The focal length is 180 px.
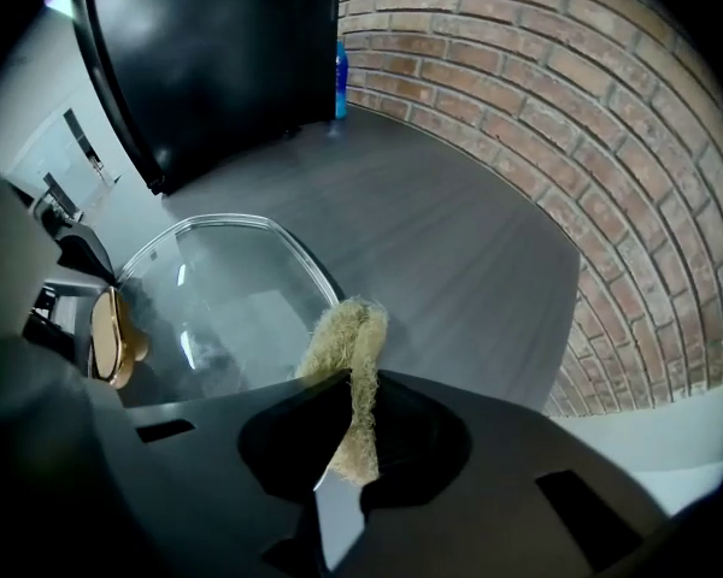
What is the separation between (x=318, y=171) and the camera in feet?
0.757

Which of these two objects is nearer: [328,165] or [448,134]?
[328,165]

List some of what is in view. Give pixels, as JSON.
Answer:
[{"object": "yellowish scrubber", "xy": [350, 360]}]

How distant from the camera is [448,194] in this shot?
0.231 m

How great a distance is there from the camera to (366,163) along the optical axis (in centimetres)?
24.9

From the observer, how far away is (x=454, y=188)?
240 millimetres

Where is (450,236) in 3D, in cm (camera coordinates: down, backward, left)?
(-6.0, -19.3, -10.3)

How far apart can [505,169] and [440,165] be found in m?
0.159

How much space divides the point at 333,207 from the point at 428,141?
32.1cm

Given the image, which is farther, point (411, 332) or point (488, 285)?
point (488, 285)

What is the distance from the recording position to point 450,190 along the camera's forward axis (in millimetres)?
235

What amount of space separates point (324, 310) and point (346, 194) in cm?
15.2

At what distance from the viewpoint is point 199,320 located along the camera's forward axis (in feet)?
0.422

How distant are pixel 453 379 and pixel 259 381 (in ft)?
0.487

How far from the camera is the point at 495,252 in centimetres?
19.0

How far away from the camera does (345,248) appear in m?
0.174

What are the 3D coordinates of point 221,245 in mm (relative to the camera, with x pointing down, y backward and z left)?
(-46, -163, 151)
